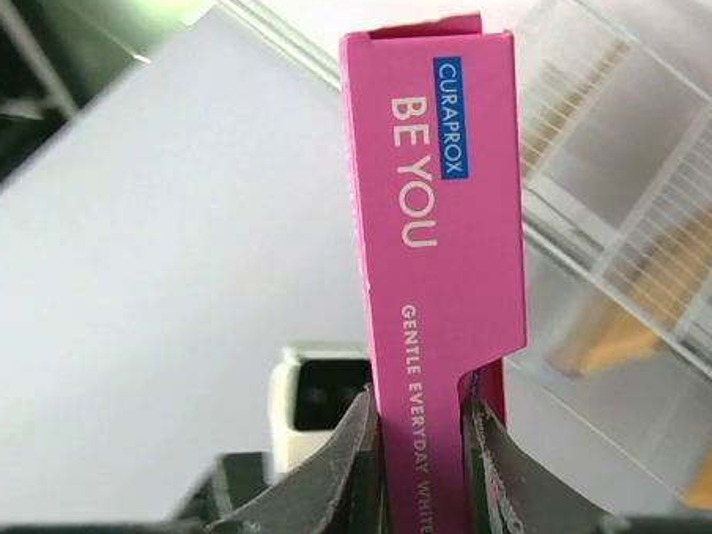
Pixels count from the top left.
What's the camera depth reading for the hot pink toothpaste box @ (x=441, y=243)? 4.7 inches
